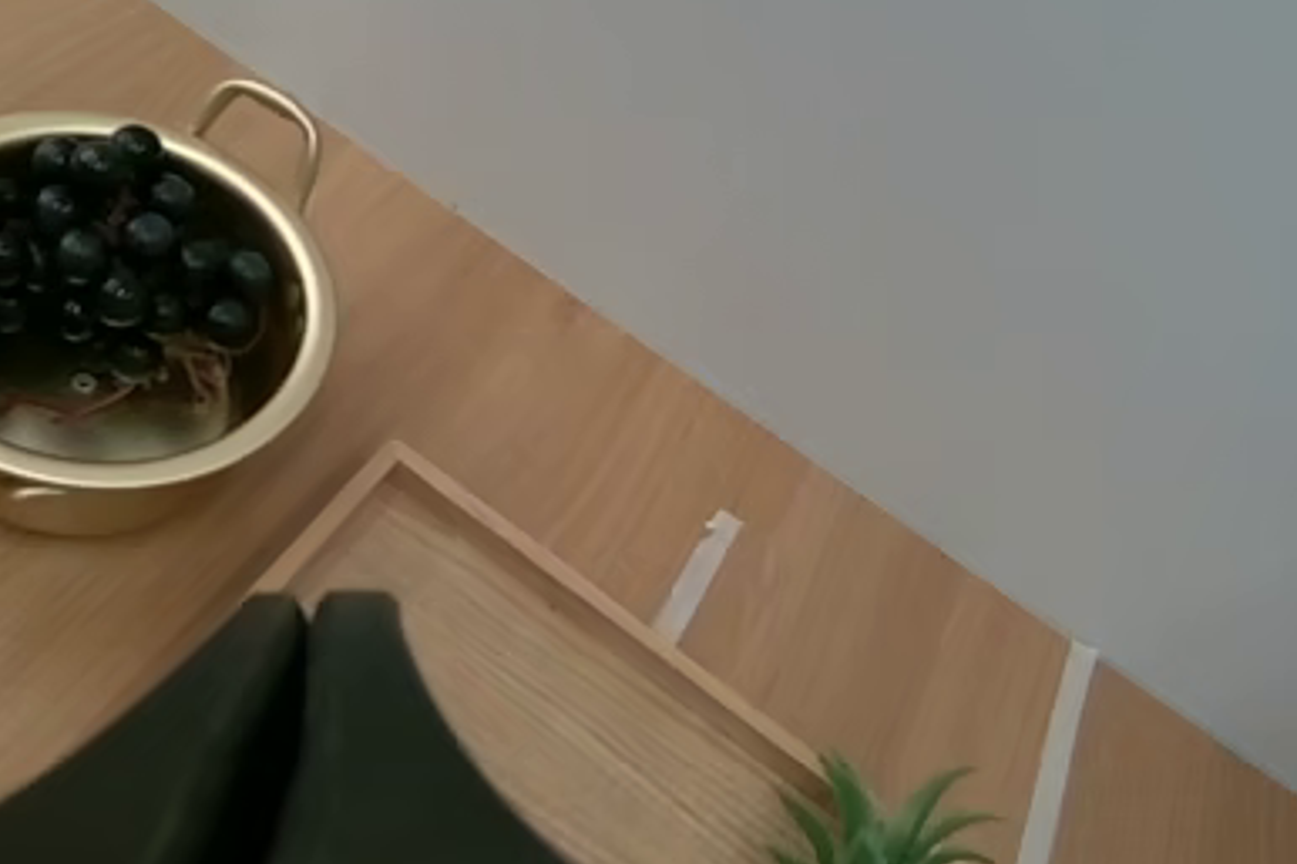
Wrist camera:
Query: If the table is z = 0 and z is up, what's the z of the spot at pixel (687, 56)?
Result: 5.5 inches
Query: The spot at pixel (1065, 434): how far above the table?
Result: 3.6 inches
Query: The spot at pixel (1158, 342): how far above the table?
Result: 5.9 inches
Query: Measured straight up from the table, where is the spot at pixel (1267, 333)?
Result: 7.0 inches
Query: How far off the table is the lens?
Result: 16.8 inches
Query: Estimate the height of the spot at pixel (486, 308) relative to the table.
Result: 0.0 inches
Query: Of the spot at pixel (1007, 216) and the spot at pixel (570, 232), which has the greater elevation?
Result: the spot at pixel (1007, 216)
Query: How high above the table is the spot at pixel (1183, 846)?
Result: 0.0 inches
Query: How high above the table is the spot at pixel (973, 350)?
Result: 3.9 inches
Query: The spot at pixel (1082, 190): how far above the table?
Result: 7.3 inches
